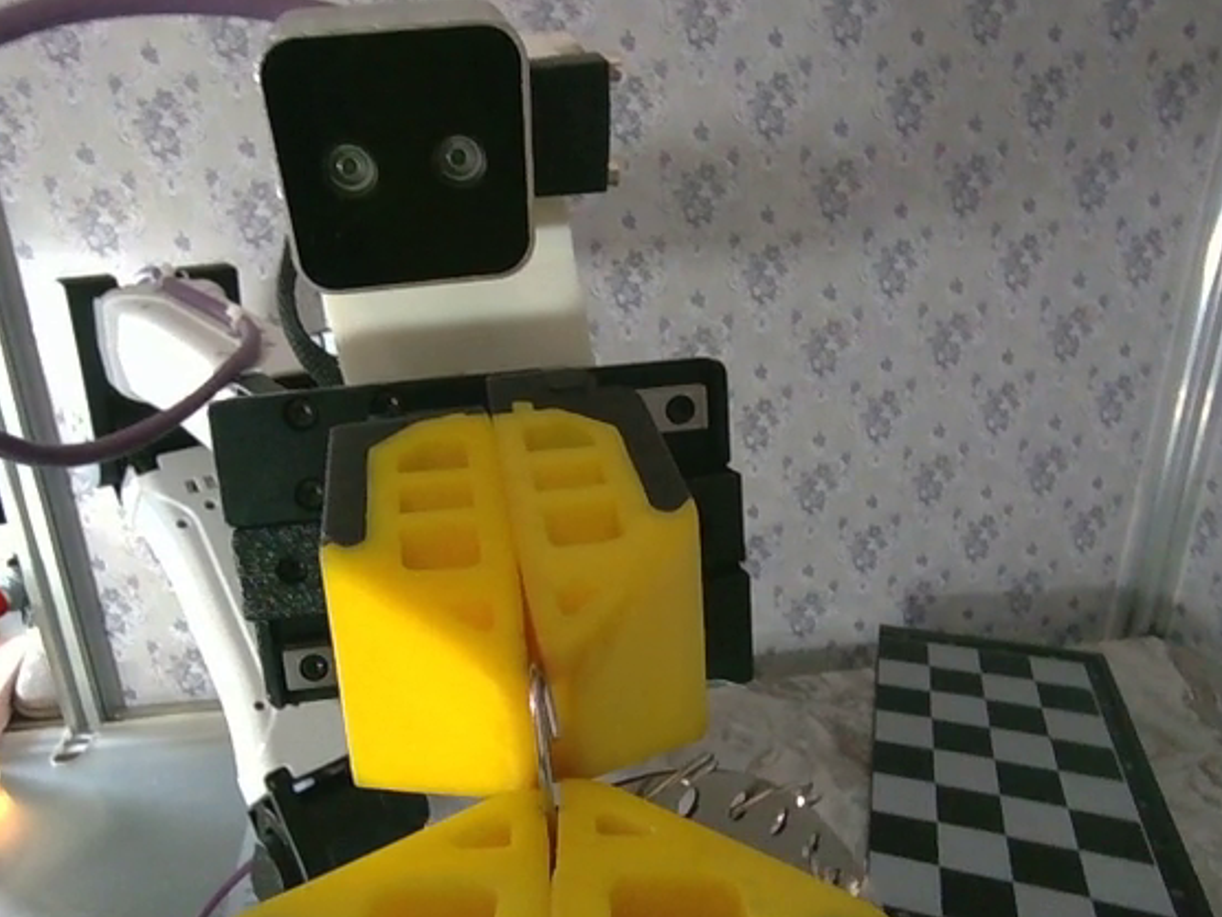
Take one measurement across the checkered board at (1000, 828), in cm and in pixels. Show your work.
Real span ~ 18.3 cm
Opposite edges: (871, 823), (1179, 837)
Apparent span = sqrt((1179 - 871)**2 + (837 - 823)**2) = 308 px
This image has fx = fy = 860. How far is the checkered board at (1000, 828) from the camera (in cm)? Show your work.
Distance = focal length * real span / apparent span = 860 * 18.3 / 308 = 51.1 cm
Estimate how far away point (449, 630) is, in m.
0.10
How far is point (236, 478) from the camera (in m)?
0.16
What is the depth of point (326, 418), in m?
0.16
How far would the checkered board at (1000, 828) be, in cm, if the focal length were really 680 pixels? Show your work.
Distance = focal length * real span / apparent span = 680 * 18.3 / 308 = 40.4 cm
